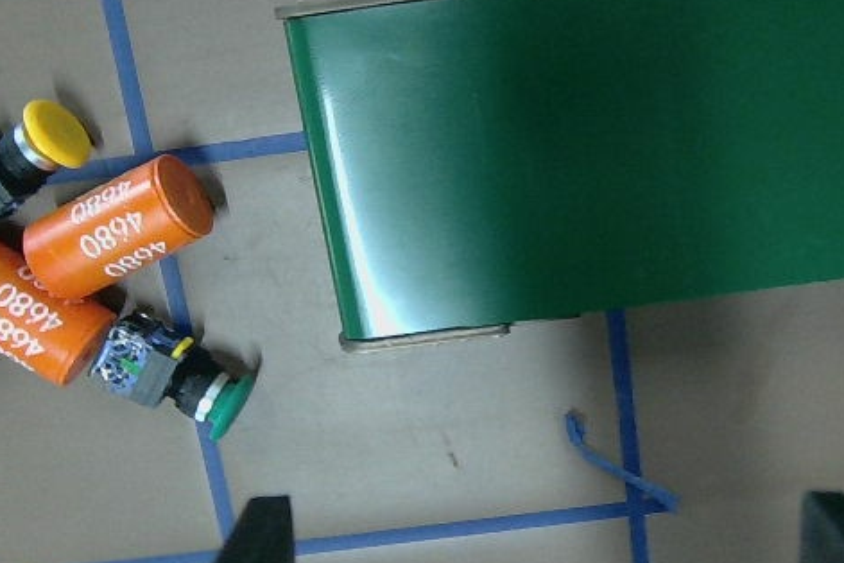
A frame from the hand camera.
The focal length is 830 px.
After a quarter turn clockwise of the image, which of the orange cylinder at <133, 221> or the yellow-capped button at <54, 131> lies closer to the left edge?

the orange cylinder

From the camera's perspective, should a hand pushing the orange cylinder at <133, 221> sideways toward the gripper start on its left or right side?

left

